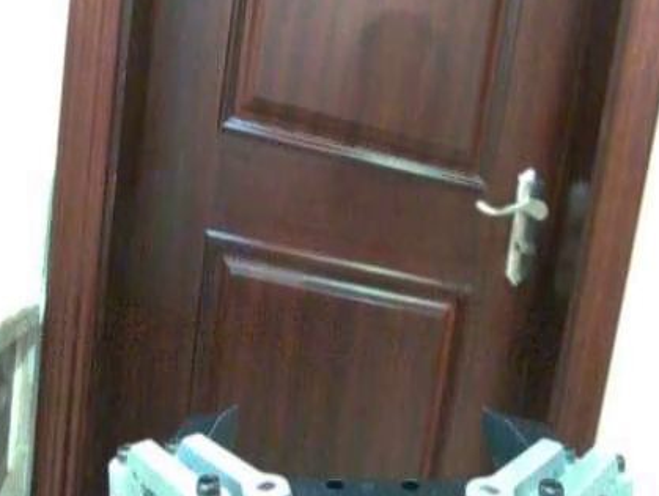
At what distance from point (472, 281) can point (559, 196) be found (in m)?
0.170

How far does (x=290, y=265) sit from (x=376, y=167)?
0.585 ft

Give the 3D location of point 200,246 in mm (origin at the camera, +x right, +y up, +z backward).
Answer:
(-198, 2, -791)

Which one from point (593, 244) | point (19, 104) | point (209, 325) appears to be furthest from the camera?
point (209, 325)

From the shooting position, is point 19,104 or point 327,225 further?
point 327,225

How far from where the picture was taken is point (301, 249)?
0.805m

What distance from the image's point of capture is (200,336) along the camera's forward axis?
2.640ft

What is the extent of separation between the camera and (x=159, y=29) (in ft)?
2.463

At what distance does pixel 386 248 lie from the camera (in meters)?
0.817

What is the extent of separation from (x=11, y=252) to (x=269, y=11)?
43.3cm

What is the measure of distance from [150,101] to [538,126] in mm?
606

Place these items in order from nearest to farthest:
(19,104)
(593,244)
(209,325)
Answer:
1. (19,104)
2. (593,244)
3. (209,325)

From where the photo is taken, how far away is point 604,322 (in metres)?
0.735

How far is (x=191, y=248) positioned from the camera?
2.591ft

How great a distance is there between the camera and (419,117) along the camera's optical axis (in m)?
0.803

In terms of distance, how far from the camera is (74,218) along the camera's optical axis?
0.664m

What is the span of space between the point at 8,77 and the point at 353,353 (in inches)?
22.16

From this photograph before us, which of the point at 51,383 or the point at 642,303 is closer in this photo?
the point at 51,383

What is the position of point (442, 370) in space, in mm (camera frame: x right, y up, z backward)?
(189, -153, -845)

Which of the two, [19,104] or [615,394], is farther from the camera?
[615,394]

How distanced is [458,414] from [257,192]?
43.3 centimetres

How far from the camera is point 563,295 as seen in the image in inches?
30.51

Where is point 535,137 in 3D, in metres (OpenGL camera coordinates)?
(0.335, 0.134, -0.822)
